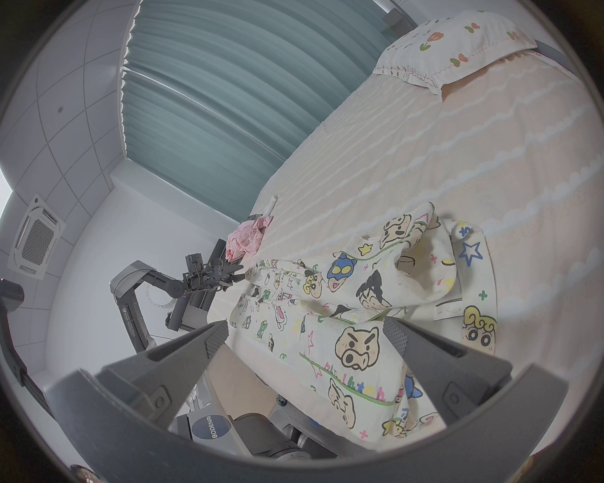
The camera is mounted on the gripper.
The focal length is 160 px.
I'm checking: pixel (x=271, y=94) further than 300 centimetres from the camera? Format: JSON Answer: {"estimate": false}
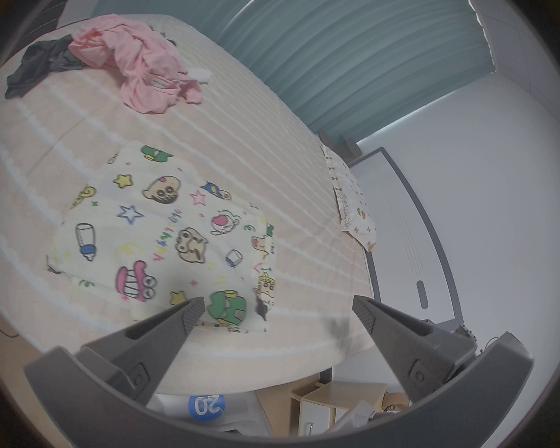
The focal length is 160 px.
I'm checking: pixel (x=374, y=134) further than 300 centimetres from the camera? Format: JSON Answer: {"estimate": false}
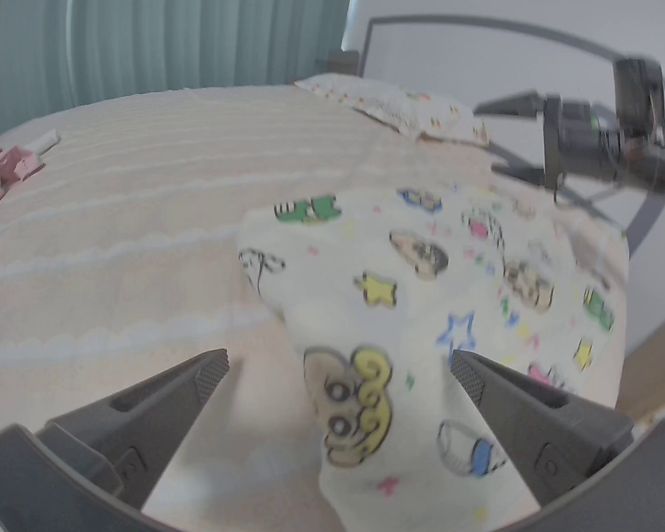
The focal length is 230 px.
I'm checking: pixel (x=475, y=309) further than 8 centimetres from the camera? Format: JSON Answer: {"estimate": true}
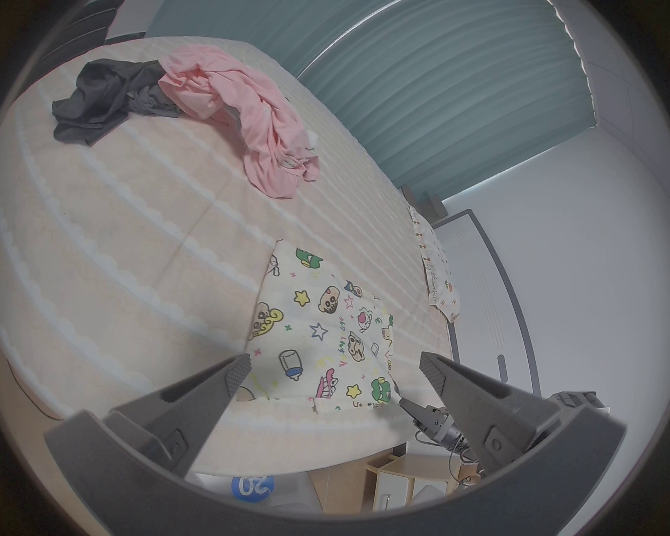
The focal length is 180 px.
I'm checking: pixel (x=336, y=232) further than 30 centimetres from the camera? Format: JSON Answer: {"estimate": true}
